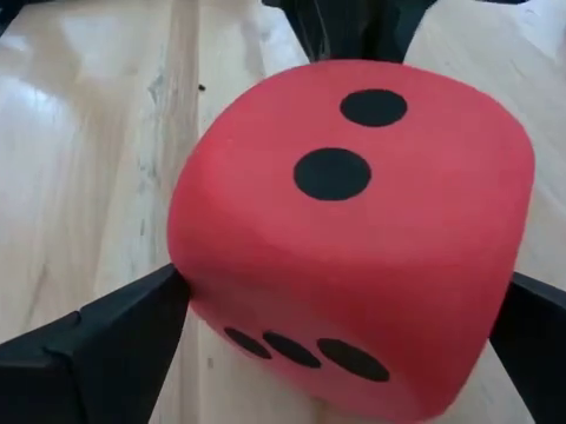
Prompt: Estimate the depth separation of the point at (47, 45) relative to the point at (456, 194).
A: 2715mm
B: 255mm
C: 561mm
D: 1235mm
Response: B

Prompt: Estimate the depth separation of the point at (52, 97) relative to the point at (296, 222).
A: 136mm
B: 94mm
C: 197mm
D: 65mm
Response: C

Prompt: Estimate the depth separation of the point at (150, 192) relative to the point at (63, 342).
A: 68mm
B: 34mm
C: 134mm
Response: C

Prompt: I want to know how far the point at (144, 63) is from the camera.
A: 185mm
B: 289mm
C: 450mm
D: 119mm
Response: B

Prompt: What is the direct line distance between the point at (150, 192) and the point at (52, 97)?
A: 133mm
B: 188mm
Response: A

